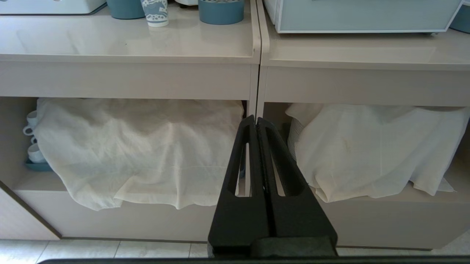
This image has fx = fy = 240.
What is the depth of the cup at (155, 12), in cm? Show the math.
Real size ≈ 5.4 cm
Opposite edges: (144, 13), (167, 12)
Apparent size = √((167 − 144)² + (13 − 12)²) = 23 px
Depth = focal length × real size ÷ apparent size = 240 × 5.4 ÷ 23 = 56.3 cm
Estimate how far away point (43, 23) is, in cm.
59.7
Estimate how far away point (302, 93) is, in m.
0.51
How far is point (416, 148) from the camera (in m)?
0.72
